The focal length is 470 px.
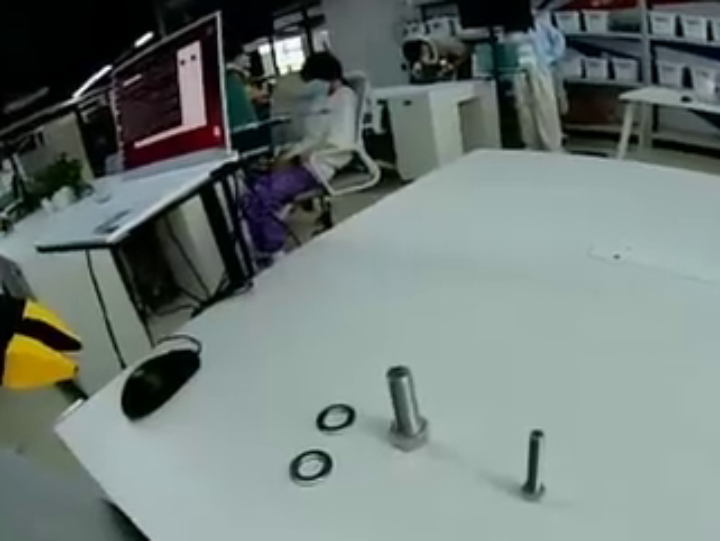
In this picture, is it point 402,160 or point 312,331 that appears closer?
point 312,331

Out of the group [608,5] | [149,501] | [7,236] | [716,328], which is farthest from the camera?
[608,5]

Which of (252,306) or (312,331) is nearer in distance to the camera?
(312,331)

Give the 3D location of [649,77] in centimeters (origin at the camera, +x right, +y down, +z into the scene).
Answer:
(321.9, -242.4, 443.4)

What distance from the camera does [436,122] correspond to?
3.77 metres

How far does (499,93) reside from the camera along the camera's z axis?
4240 mm

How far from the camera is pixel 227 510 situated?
0.32 metres

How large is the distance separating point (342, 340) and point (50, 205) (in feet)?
9.78

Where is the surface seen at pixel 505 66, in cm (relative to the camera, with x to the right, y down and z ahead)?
(131.1, -197.8, 403.7)

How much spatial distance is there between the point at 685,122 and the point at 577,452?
559.1 centimetres

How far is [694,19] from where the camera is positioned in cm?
372.8

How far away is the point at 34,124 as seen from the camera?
442.7cm

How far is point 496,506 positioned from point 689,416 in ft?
0.61

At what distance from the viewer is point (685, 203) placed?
72.7 centimetres

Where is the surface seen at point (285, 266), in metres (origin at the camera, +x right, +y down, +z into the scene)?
(-0.116, -0.009, 0.747)

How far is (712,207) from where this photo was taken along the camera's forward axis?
69.8 cm

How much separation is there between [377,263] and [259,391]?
0.28m

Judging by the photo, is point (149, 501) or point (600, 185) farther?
point (600, 185)

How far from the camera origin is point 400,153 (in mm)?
4037

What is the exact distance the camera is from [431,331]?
49.4cm

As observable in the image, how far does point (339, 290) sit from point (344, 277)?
4.0 centimetres

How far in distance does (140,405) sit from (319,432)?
21.7 cm

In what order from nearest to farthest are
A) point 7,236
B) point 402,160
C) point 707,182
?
1. point 707,182
2. point 7,236
3. point 402,160
